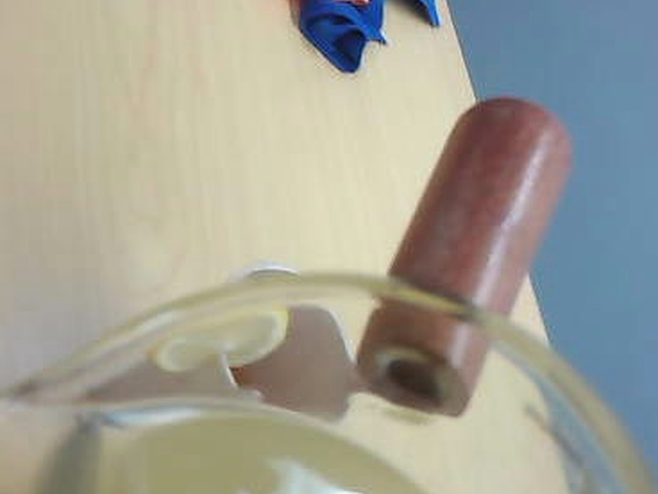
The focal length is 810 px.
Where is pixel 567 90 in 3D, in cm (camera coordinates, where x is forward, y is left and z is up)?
(195.5, -59.3, 38.8)

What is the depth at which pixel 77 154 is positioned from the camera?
423mm

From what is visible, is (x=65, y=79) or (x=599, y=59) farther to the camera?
(x=599, y=59)

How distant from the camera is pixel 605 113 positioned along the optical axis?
1.851m

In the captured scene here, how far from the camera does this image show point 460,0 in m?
2.342

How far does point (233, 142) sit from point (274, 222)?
56mm

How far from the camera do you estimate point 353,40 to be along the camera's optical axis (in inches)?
24.52

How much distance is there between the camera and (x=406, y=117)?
0.682m

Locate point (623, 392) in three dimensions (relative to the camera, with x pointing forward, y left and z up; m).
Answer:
(1.674, -0.613, -0.306)

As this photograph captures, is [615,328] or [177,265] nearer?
[177,265]

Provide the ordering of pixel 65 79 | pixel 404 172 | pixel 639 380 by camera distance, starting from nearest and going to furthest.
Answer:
pixel 65 79 < pixel 404 172 < pixel 639 380

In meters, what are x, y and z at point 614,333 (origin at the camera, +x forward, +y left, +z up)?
(1.717, -0.613, -0.189)

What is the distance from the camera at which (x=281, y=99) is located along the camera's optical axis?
0.564 metres

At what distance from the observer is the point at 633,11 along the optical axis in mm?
1856

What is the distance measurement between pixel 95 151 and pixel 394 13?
1.318ft

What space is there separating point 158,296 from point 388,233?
21.3 cm

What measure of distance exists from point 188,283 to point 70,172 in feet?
0.264

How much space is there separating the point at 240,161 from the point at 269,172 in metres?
0.023

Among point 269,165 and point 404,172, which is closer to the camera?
point 269,165

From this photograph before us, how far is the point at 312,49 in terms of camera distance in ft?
2.034

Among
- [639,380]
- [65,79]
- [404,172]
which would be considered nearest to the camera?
[65,79]

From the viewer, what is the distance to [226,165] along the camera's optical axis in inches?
19.53

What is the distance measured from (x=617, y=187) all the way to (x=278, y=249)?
146.3 cm
